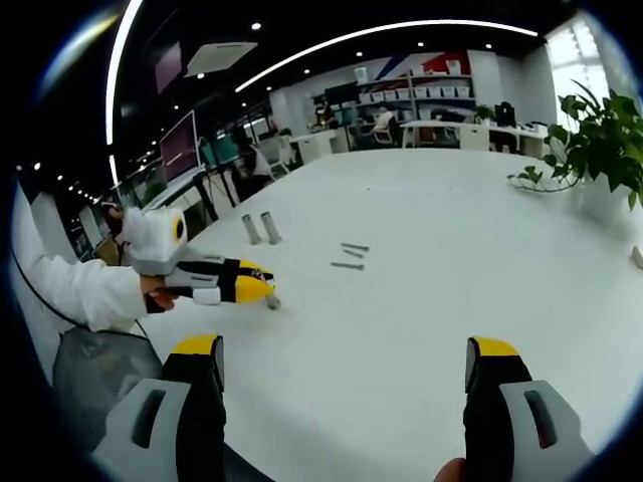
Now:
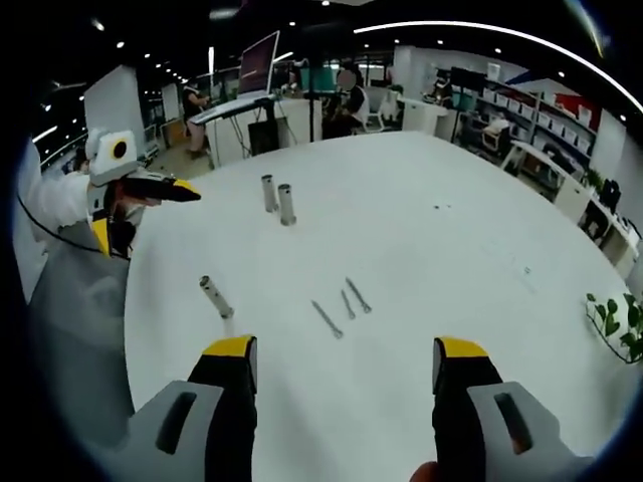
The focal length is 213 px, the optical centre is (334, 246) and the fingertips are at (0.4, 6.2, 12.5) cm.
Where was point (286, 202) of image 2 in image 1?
[271, 224]
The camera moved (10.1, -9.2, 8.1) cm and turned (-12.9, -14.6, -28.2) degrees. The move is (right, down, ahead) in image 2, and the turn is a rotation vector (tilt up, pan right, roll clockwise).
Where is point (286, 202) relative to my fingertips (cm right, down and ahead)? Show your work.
Same point in image 1: (271, 224)
Lens distortion: small
With the camera's turn undone = (271, 224) rotated by (12.9, 14.6, 28.2) degrees = (353, 162)
Shift in x = 353 - 286 = 67 px
Pixels from centre = 353 - 334 = 19 px
Depth = (focal length · move right - pixels from centre · move ahead) / shift = (213 · 10.1 - 19 · 8.1) / 67 = (2151.3 - 153.9) / 67 = 1997.4 / 67 = 29.8 cm
Right of the camera ≈ -6.9 cm
Down from the camera ≈ -6.3 cm
Offset = (right, down, depth) - fingertips = (-6.9, -6.3, 29.8) - (0.4, 6.2, 12.5) = (-7.3, -12.5, 17.3) cm
If I closed now, would that point be between the fingertips? no
